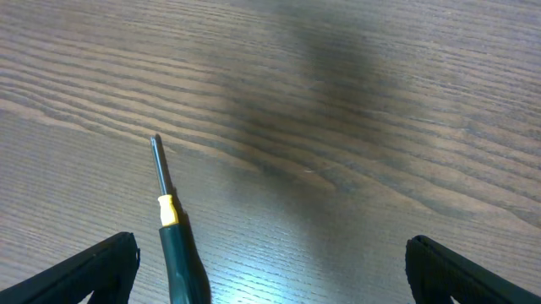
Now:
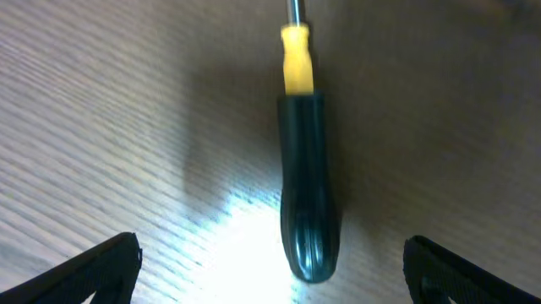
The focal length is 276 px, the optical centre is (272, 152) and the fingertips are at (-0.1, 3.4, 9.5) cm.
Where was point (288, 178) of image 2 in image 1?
[171, 269]
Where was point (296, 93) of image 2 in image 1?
[168, 224]
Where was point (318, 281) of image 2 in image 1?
out of view
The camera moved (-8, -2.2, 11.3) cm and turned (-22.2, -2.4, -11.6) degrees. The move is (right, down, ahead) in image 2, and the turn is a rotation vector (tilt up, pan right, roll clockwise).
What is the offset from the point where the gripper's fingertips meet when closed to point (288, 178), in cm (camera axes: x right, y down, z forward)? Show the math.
In image 1: (171, 269)
Lens distortion: small
With the camera's turn undone = (171, 269) rotated by (22.2, 2.4, 11.6) degrees = (181, 136)
Shift in x = 181 − 288 = -107 px
Pixels from centre = 181 − 272 = -91 px
Depth = (focal length × move right − pixels from centre × move ahead) ÷ shift = (276 × (-8) − (-91) × 11.3) ÷ (-107) = (-2208 − (-1028.3)) ÷ (-107) = -1179.7 ÷ (-107) = 11.0 cm
Right of the camera = (x − centre x) × depth ÷ focal length = (288 − 272) × 11.0 ÷ 276 = 0.6 cm
Down from the camera = (y − centre y) × depth ÷ focal length = (178 − 152) × 11.0 ÷ 276 = 1.0 cm
Offset = (right, down, depth) − fingertips = (0.6, 1.0, 11.0) − (-0.1, 3.4, 9.5) = (0.7, -2.4, 1.5) cm
If I closed now, would that point be between the fingertips? no
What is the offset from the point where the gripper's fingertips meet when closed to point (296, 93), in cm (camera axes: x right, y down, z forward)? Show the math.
In image 1: (168, 224)
Lens distortion: small
With the camera's turn undone = (168, 224) rotated by (22.2, 2.4, 11.6) degrees = (181, 95)
Shift in x = 181 − 296 = -115 px
Pixels from centre = 181 − 272 = -91 px
Depth = (focal length × move right − pixels from centre × move ahead) ÷ shift = (276 × (-8) − (-91) × 11.3) ÷ (-115) = (-2208 − (-1028.3)) ÷ (-115) = -1179.7 ÷ (-115) = 10.3 cm
Right of the camera = (x − centre x) × depth ÷ focal length = (296 − 272) × 10.3 ÷ 276 = 0.9 cm
Down from the camera = (y − centre y) × depth ÷ focal length = (93 − 152) × 10.3 ÷ 276 = -2.2 cm
Offset = (right, down, depth) − fingertips = (0.9, -2.2, 10.3) − (-0.1, 3.4, 9.5) = (1.0, -5.6, 0.8) cm
If I closed now, would that point be between the fingertips? no
